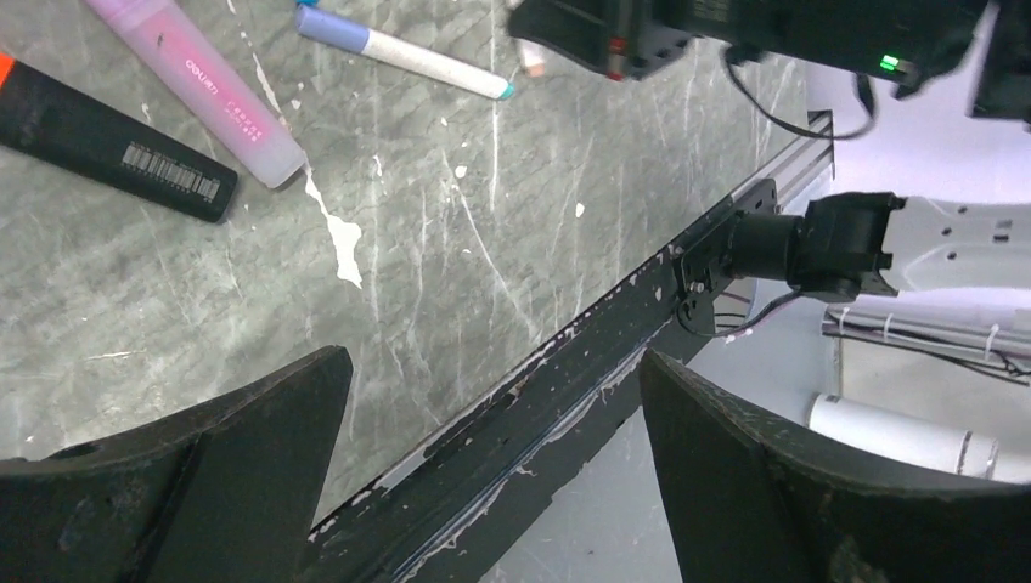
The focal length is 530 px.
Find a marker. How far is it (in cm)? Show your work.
Location: (58, 126)
Opposite edges: (90, 177), (121, 114)
Apparent size = sqrt((121 - 90)**2 + (177 - 114)**2) = 70 px
True size ~ 2.5 cm
Distance = focal length * true size / apparent size = 530 * 2.5 / 70 = 18.9 cm
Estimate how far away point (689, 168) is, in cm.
46.8
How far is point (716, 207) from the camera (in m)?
0.51
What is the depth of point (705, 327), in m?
0.51
